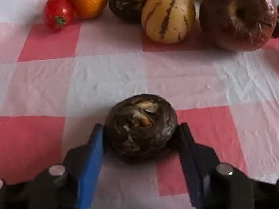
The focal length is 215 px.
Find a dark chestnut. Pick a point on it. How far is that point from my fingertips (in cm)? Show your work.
Where the fingertips would meet: at (141, 133), depth ≈ 13.1 cm
Dark chestnut: at (141, 128), depth ≈ 10.8 cm
Ahead = object depth − fingertip depth = 10.8 − 13.1 = -2.3 cm
Right of the fingertips ≈ 0.0 cm
Down from the fingertips ≈ -0.9 cm
Straight-line distance = √(ahead² + right² + down²) = √((-2.3)² + 0.0² + (-0.9)²) = 2.5 cm
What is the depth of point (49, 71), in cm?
16.2
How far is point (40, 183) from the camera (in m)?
0.066
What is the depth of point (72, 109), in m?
0.141
